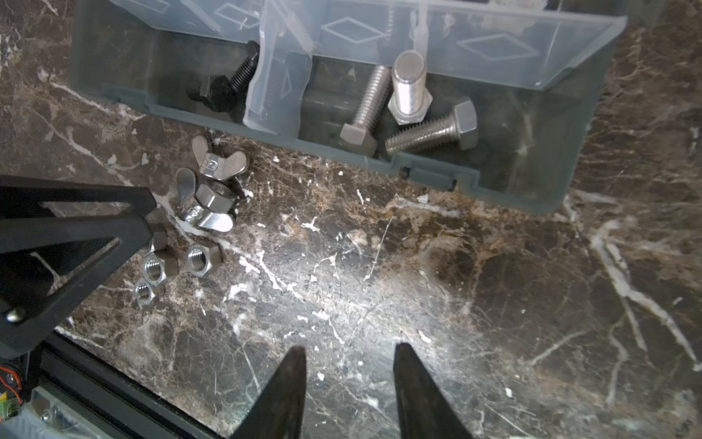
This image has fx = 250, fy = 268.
### Imagine wiping the image blank with a sideways stroke beginning at the left border. Does the marble at x=544, y=311 vanish ahead of the centre point?
Options: yes | no
no

### In photo terms, if a rope tied to the hex nut at x=147, y=291 is pulled rightwards, does the hex nut at x=147, y=291 move away from the centre or toward the centre?
Options: toward the centre | away from the centre
toward the centre

### If the marble at x=544, y=311 slid straight toward the gripper, which way would it move across this image, left or right?
Options: left | right
left

### Considering only the hex nut at x=147, y=291 and the marble at x=544, y=311, is the hex nut at x=147, y=291 in the foreground or the background?
Options: the background | the foreground
the background

### If I crop the image to keep only what lies right of the gripper, will the hex nut at x=147, y=291 still be in the crop?
Options: yes | no
no

